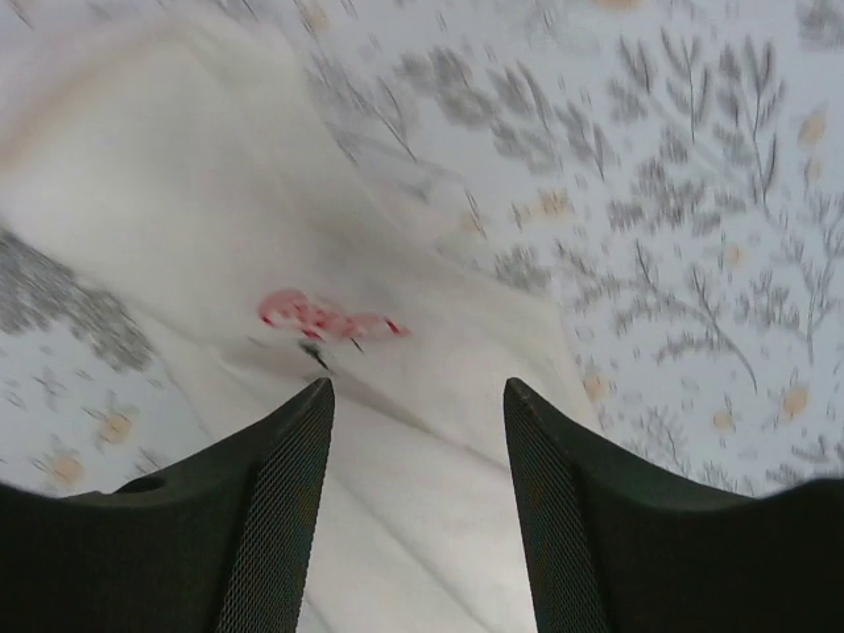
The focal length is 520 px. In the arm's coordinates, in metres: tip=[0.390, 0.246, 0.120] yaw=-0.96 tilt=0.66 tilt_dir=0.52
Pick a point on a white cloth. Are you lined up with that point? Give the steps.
White cloth: at (174, 168)
Going straight down, the gripper lands at: (404, 316)
Offset right in the image ≈ -0.097 m
Offset up in the image ≈ 0.067 m
Image right, in the arm's axes = (cos(yaw), sin(yaw)) = (cos(-0.96), sin(-0.96)) = (0.574, -0.819)
Image up, in the arm's axes = (-sin(yaw), cos(yaw)) = (0.819, 0.574)
Move = offset right · image right + offset up · image up = -0.097 · (0.574, -0.819) + 0.067 · (0.819, 0.574) = (-0.001, 0.118) m
Target = tip + move = (0.390, 0.246) + (-0.001, 0.118) = (0.389, 0.364) m
Length of the move = √((-0.001)² + 0.118²) = 0.118 m
Lined up (within 0.02 m)? 0.118 ≥ 0.02, so no
